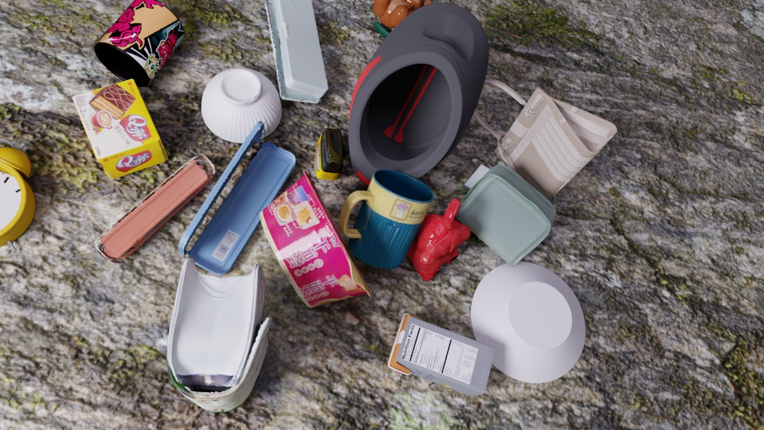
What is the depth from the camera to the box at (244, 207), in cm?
74.1
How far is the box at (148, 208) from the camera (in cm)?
73.6
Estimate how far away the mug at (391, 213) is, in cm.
70.3
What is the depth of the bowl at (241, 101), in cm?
79.9
